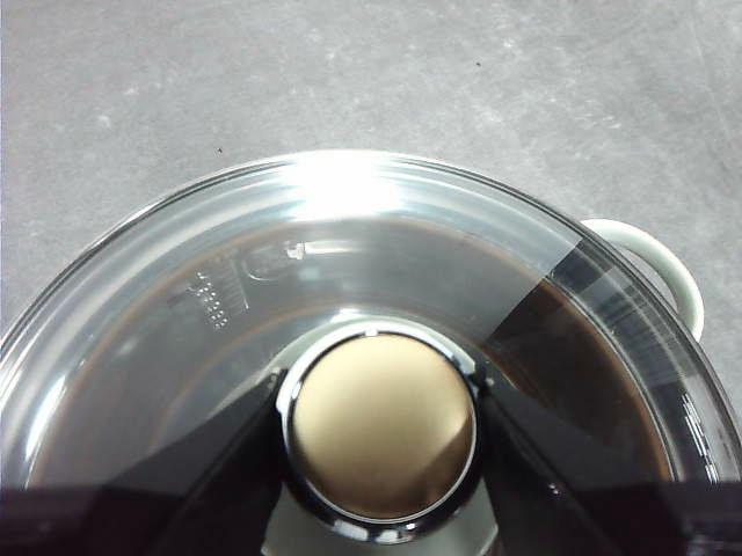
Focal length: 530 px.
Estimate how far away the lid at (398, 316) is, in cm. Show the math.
Actual size ~ 20.6 cm
Opposite edges: (20, 320), (674, 314)
Apparent size = sqrt((674 - 20)**2 + (320 - 314)**2) = 654 px
Distance from the camera = focal length * actual size / apparent size = 530 * 20.6 / 654 = 16.7 cm
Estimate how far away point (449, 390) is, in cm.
10.7
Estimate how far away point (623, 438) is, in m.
0.17
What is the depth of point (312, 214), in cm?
18.5
